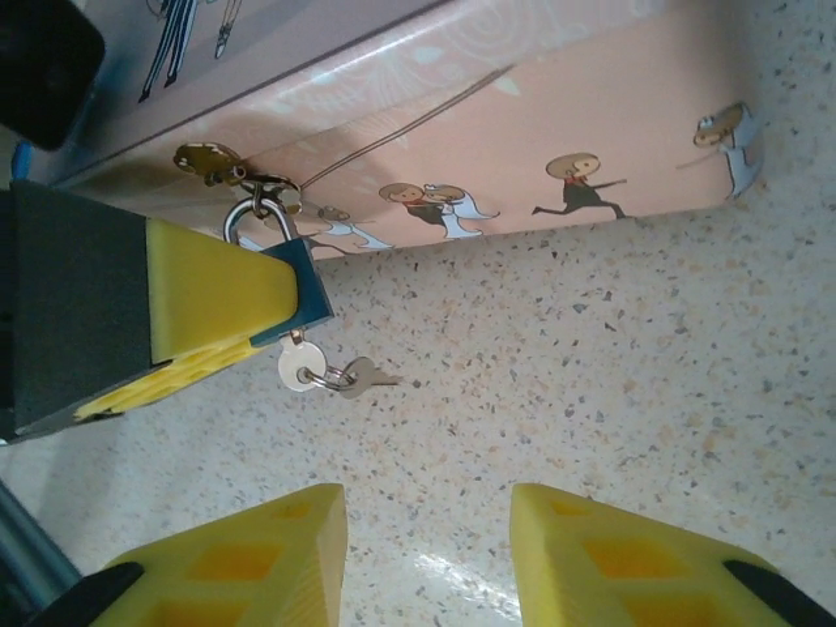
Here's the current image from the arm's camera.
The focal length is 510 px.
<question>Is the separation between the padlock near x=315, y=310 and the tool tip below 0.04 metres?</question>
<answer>no</answer>
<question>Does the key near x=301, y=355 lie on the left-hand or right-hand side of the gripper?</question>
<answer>left</answer>
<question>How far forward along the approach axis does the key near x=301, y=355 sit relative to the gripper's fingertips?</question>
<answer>2.2 inches</answer>
